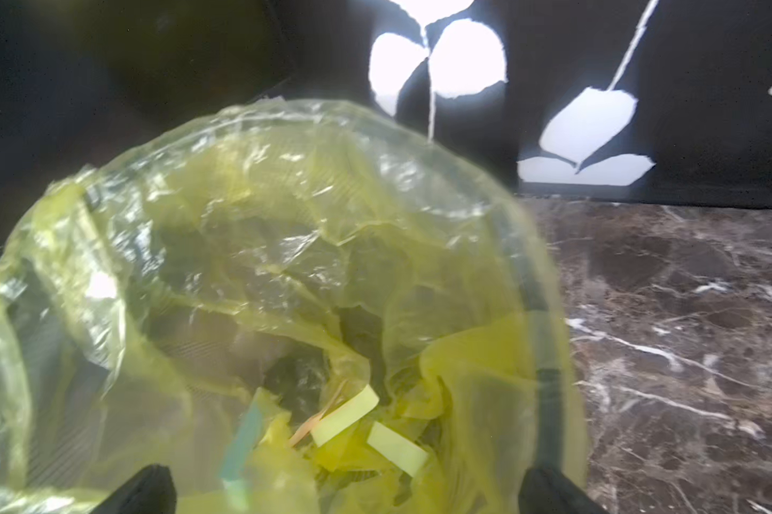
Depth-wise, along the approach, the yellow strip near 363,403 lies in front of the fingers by 18.3 centimetres.
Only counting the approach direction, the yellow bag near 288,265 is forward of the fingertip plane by 18.6 centimetres.
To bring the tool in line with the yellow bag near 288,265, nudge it left.
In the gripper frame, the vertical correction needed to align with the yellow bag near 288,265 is 2.7 centimetres down.
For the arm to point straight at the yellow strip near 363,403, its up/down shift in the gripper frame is 15.4 centimetres down.
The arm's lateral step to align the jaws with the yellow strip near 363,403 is 1.7 centimetres right.
